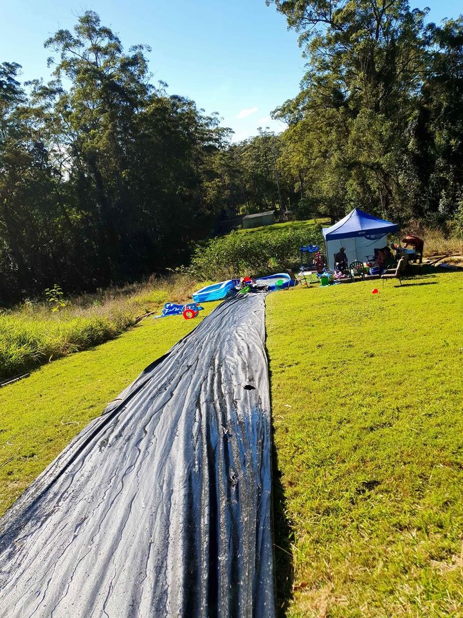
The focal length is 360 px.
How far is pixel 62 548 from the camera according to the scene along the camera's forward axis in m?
2.71

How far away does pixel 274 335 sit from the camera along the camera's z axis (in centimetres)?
728

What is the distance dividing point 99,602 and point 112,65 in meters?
31.0

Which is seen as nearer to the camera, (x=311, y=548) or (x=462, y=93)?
(x=311, y=548)

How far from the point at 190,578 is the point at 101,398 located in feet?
12.8

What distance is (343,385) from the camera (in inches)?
179

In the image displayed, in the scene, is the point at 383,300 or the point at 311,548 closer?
the point at 311,548

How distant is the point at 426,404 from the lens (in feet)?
12.5

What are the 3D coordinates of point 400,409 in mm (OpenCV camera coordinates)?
(1795, 1070, 3803)

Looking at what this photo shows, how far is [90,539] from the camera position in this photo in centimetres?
276

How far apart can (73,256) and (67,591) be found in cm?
2963

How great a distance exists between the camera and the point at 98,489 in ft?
10.9

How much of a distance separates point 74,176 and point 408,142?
915 inches

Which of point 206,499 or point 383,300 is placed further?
point 383,300

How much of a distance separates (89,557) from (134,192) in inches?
1151

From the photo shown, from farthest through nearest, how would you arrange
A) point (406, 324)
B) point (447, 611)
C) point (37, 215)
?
point (37, 215) → point (406, 324) → point (447, 611)

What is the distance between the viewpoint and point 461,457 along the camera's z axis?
2.97 m

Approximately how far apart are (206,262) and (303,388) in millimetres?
13243

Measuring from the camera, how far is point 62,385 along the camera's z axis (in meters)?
6.77

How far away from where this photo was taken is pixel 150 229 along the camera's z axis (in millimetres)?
30609

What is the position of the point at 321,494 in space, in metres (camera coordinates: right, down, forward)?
(0.72, 1.48, 2.86)

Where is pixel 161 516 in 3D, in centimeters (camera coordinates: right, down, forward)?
(-55, 165, 284)

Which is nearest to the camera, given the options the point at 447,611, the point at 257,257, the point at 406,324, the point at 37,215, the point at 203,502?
the point at 447,611
